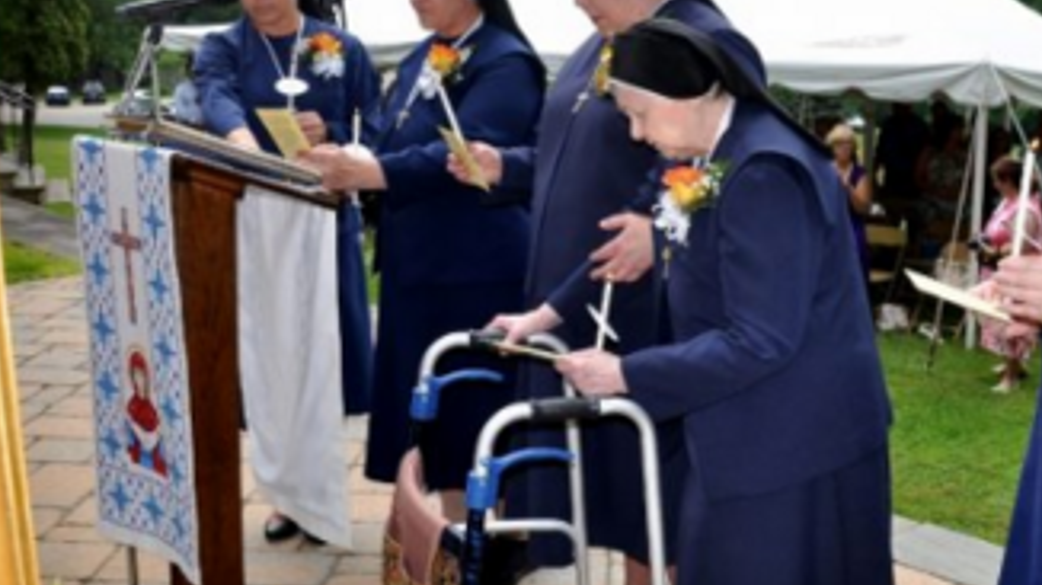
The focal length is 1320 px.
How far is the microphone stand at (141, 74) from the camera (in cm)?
318.4
